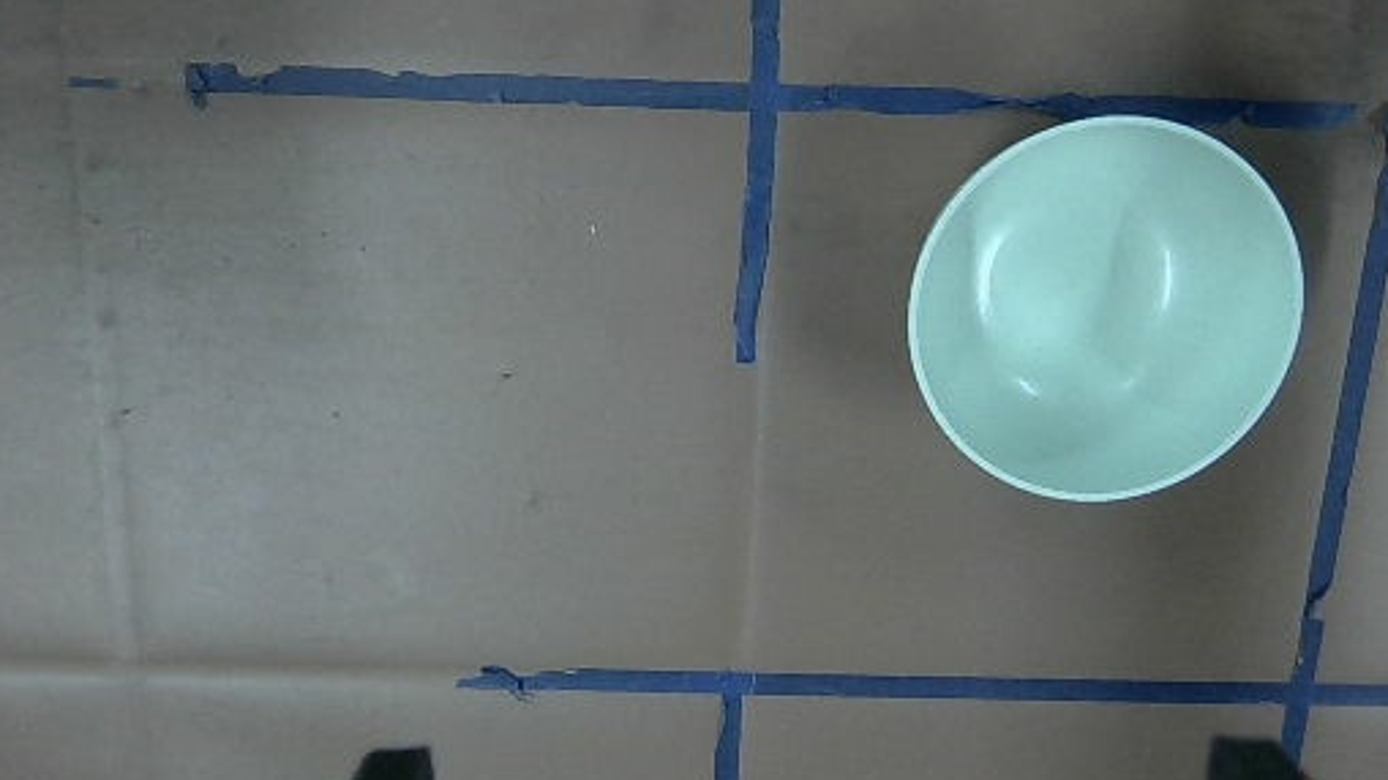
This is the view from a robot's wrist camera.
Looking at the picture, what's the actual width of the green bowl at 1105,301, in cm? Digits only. 13.4
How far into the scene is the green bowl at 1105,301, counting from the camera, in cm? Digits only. 47.9
